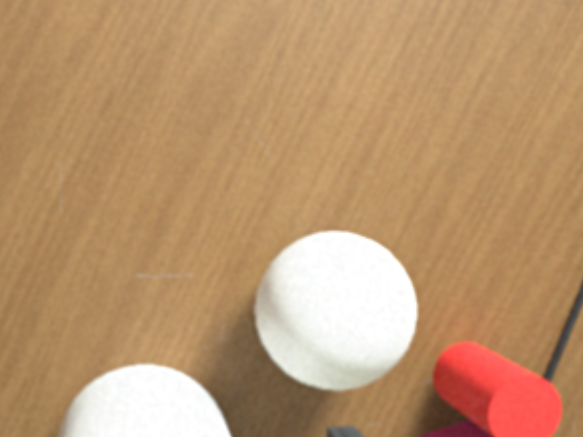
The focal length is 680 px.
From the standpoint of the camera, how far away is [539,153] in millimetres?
300

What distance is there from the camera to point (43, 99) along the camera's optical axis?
0.249 m

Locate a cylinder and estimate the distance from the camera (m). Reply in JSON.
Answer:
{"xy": [497, 395], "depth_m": 0.255}

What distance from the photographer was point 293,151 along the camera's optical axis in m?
0.275

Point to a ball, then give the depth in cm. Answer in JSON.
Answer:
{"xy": [335, 311], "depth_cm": 22.6}

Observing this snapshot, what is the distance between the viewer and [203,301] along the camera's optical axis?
0.889ft

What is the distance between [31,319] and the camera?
25.5cm

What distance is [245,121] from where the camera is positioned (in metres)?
0.269

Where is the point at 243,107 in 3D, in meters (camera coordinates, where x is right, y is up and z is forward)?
(-0.019, 0.043, 0.268)

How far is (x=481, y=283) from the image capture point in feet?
0.981

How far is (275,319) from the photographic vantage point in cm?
23.5
